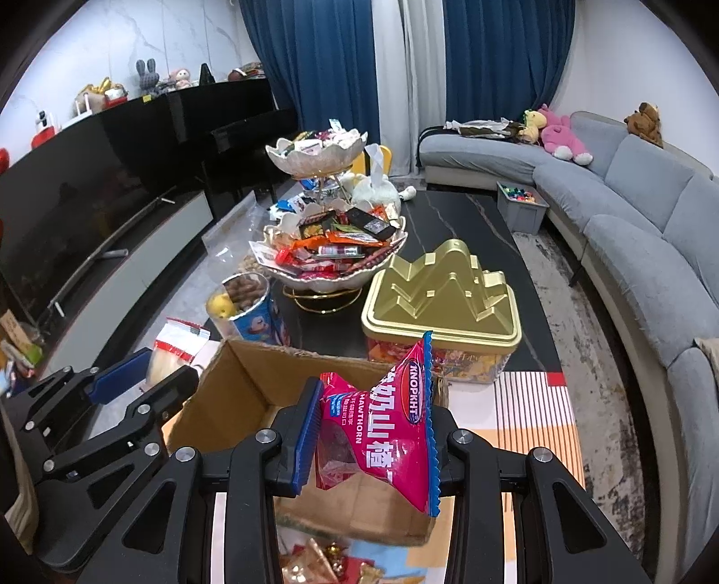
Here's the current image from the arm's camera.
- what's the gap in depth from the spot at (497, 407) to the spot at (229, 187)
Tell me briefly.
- Depth-wise, the spot at (229, 187) exceeds the spot at (497, 407) by 1.292 m.
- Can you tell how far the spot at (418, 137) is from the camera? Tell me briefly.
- The spot at (418, 137) sits 2.023 m from the camera.
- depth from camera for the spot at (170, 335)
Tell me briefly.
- In camera coordinates, the spot at (170, 335) has a depth of 0.150 m.
